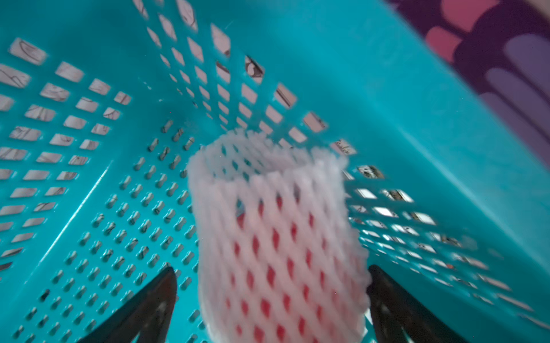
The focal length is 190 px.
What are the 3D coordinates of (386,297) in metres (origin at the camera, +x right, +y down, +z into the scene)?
(0.048, 0.050, 0.080)

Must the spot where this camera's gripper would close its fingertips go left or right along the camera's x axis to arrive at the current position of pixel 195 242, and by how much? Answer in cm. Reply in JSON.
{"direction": "left", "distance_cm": 5.3}

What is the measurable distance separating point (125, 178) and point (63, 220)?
0.04 meters

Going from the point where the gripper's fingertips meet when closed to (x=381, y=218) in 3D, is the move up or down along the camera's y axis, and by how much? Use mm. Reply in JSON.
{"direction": "up", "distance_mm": 32}

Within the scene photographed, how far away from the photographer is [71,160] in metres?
0.11

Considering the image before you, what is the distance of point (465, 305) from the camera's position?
0.09 m

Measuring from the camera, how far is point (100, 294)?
0.13m

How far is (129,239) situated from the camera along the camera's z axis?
0.13m

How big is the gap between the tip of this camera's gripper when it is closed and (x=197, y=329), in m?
0.09

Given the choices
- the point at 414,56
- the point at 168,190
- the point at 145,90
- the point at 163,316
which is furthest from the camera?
the point at 168,190

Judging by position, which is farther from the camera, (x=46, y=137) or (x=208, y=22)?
(x=46, y=137)

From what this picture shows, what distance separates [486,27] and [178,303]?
0.708 feet

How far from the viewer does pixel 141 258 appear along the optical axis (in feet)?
0.45

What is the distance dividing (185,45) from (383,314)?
0.410 ft

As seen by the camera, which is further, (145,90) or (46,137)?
(145,90)

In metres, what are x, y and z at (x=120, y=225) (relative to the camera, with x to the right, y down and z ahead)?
(-0.102, 0.037, 0.132)

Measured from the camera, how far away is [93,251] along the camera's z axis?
0.13m

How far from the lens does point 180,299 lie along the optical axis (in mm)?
139

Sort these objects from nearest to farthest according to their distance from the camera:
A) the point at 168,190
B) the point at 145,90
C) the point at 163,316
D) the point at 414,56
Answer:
1. the point at 414,56
2. the point at 163,316
3. the point at 145,90
4. the point at 168,190

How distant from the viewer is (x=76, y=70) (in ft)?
0.28

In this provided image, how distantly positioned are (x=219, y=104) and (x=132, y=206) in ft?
0.32

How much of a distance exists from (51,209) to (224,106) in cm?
12.3

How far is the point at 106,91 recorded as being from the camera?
0.10 metres

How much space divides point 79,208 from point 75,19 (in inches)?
4.20

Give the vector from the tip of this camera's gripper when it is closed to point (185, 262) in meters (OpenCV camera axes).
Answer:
(-0.061, 0.012, 0.043)

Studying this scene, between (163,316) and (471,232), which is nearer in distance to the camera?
(471,232)

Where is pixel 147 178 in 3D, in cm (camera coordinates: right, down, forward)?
(-8.3, 0.7, 13.2)
